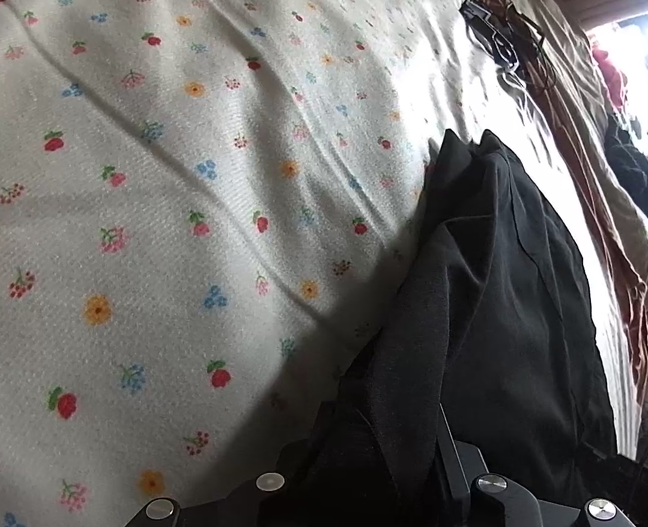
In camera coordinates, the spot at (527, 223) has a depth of 24cm.
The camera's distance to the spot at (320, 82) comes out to 16cm.
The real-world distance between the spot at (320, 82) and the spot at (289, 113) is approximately 4cm.
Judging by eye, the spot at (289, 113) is 14cm from the camera.
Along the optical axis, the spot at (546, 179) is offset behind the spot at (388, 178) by 32cm.
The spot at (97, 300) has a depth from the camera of 8cm.
